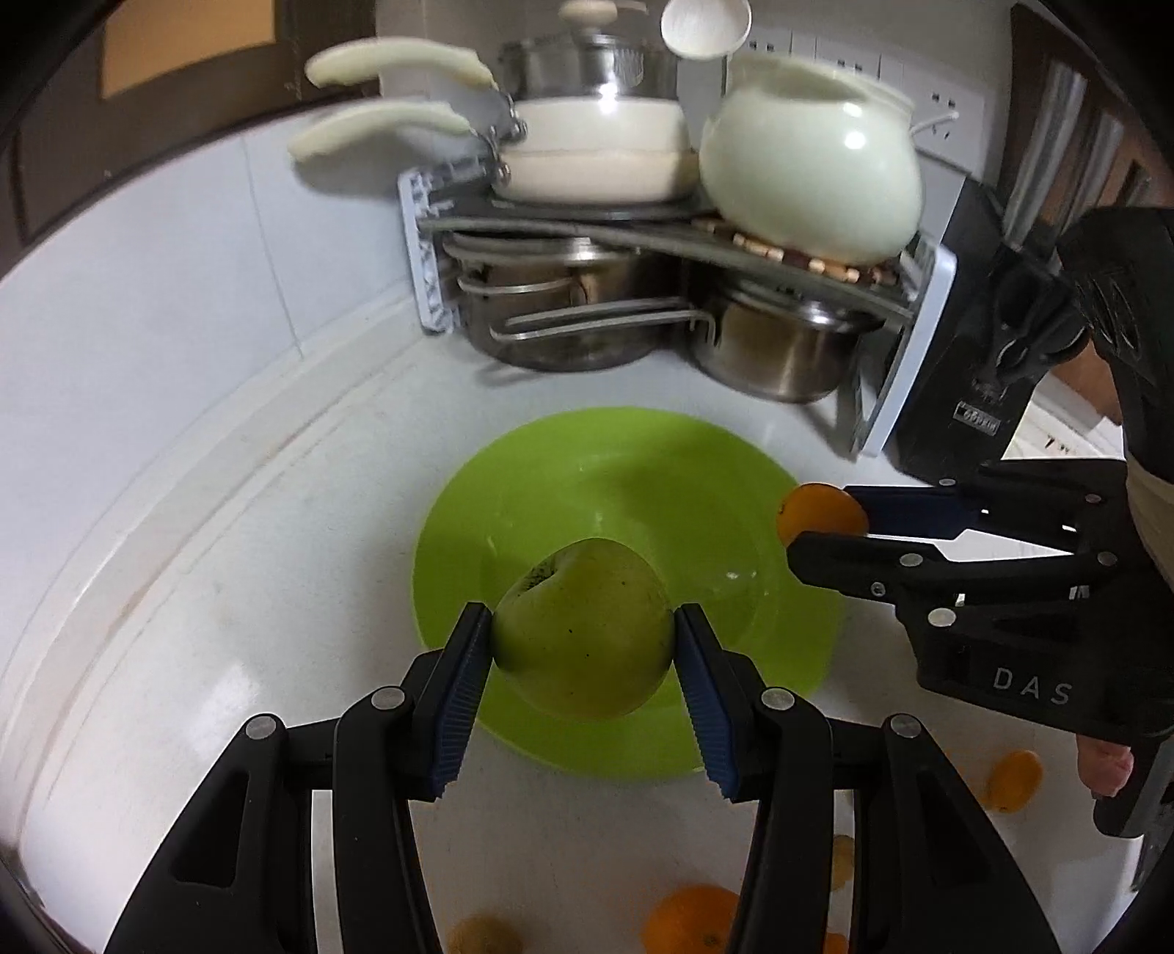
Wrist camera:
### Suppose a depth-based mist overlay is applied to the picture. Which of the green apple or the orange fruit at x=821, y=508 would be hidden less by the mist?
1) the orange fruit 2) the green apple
2

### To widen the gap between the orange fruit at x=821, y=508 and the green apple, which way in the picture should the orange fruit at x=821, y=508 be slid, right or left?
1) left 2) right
2

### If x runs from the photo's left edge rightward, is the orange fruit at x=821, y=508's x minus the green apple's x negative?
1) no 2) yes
1

